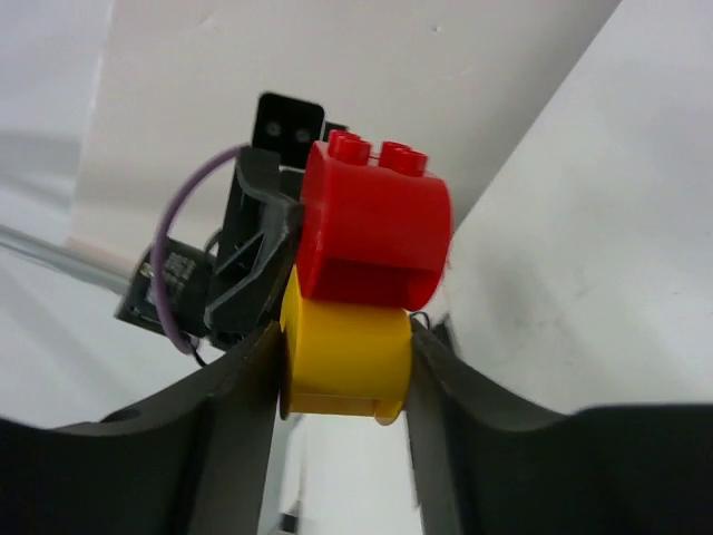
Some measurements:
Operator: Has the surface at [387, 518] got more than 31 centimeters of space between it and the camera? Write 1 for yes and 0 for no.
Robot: 1
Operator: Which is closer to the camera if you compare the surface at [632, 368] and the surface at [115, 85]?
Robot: The surface at [632, 368]
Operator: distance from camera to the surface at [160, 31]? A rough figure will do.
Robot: 57 centimeters
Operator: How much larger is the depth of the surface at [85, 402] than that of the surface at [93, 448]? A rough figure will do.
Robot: 98 centimeters
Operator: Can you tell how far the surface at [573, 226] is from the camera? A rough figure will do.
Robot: 43 centimeters
